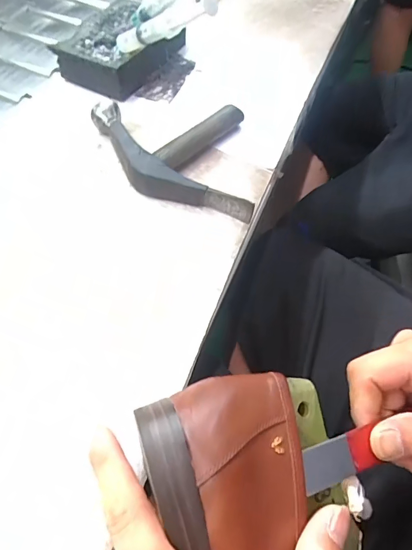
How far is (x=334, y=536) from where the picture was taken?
18.7 centimetres

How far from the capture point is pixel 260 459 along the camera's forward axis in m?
0.189

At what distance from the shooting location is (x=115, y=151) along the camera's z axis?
1.153 feet

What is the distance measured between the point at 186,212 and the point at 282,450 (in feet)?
0.652

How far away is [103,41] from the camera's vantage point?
397 millimetres

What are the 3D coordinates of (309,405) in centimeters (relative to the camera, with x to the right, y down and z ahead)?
(5.8, 7.3, 22.0)

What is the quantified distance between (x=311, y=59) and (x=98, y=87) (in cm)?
26.3

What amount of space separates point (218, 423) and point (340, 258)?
0.372 m

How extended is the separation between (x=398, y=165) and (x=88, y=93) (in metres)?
0.524

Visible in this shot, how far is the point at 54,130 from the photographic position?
432mm

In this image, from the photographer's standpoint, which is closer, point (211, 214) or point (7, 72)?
point (211, 214)

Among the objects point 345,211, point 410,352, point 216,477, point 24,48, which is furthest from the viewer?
point 345,211

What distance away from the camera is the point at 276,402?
0.692ft

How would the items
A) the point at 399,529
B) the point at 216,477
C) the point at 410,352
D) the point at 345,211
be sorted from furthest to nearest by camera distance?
the point at 345,211 → the point at 399,529 → the point at 410,352 → the point at 216,477

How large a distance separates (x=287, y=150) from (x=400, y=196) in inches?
13.78

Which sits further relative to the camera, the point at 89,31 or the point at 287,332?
the point at 287,332

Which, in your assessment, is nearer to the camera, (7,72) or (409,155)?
(7,72)

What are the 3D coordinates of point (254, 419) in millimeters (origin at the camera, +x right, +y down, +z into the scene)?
(25, 73, 200)

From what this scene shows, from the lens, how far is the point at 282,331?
491 mm

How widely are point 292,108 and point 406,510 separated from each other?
500 mm

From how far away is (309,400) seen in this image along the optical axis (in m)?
0.221

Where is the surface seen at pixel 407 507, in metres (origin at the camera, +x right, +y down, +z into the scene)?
(0.153, 0.177, 0.299)

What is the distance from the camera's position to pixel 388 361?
0.240 metres
